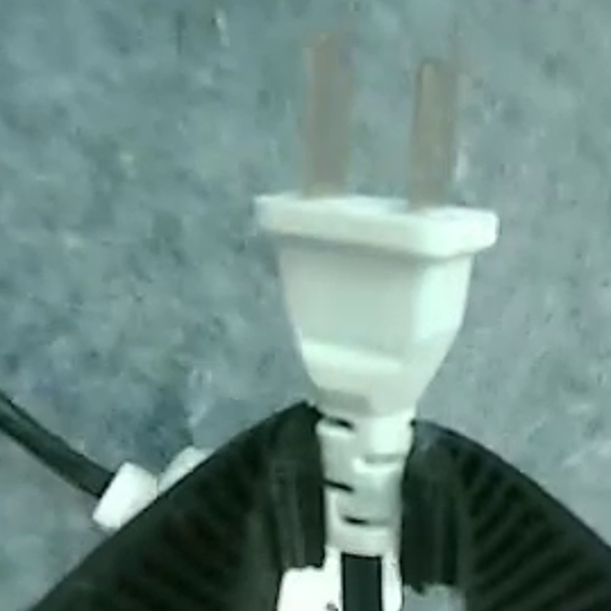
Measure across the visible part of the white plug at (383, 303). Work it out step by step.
Physical size ≈ 2.0 cm
Endpoints: (280, 271), (460, 328)
Size in pixels = √((460 − 280)² + (328 − 271)²) = 189 px
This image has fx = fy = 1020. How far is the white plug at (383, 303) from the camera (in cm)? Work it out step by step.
Depth = focal length × physical size ÷ size in pixels = 1020 × 2.0 ÷ 189 = 10.8 cm
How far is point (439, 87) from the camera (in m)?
0.197
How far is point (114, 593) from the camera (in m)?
0.092
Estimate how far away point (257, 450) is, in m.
0.115
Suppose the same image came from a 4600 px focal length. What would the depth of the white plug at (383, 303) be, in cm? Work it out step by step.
Depth = focal length × physical size ÷ size in pixels = 4600 × 2.0 ÷ 189 = 48.7 cm
